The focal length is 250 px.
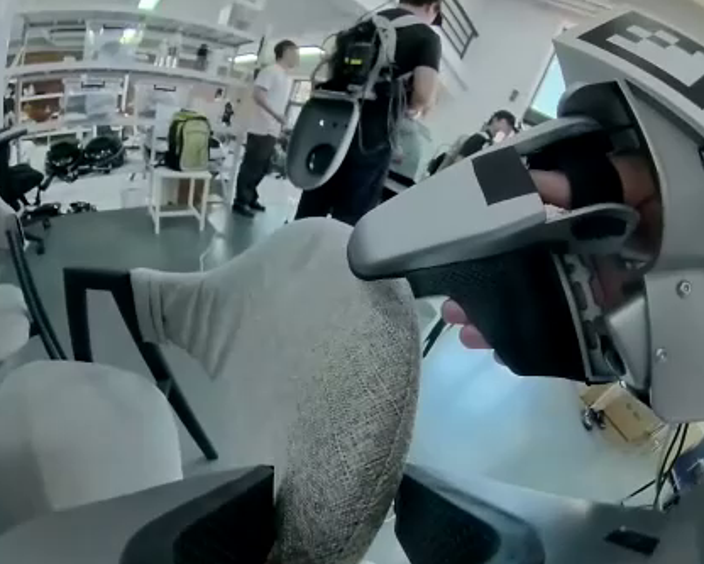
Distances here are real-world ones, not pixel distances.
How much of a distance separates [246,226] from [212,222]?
0.964ft

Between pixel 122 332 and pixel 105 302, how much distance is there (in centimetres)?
25.6

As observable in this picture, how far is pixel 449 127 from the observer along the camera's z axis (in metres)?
3.963

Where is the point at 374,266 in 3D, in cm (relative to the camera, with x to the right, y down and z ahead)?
(1.0, -0.7, 11.7)

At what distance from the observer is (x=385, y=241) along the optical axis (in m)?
0.114

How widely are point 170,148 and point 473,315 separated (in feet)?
6.803

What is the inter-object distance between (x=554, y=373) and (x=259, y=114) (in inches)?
101.19

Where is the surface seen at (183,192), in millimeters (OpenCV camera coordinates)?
(-1667, -977, 2319)

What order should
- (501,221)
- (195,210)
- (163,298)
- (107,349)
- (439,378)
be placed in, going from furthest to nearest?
(195,210), (439,378), (107,349), (163,298), (501,221)

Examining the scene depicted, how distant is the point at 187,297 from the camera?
1.006 feet

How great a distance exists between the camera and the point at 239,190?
7.892ft

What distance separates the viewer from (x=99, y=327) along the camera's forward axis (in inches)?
32.01

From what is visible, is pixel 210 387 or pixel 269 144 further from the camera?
pixel 269 144

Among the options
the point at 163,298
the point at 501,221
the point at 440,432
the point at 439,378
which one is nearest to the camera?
the point at 501,221

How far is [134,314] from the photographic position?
0.318 m

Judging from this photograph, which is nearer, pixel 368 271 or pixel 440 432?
pixel 368 271

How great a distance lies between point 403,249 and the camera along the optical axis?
0.355 feet

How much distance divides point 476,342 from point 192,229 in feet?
7.195

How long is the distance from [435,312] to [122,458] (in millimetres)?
1396

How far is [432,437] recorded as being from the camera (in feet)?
3.304

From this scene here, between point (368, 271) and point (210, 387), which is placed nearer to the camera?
point (368, 271)

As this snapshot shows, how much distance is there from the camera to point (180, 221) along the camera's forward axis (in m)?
1.896

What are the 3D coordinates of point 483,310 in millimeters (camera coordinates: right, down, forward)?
(64, 12, 118)
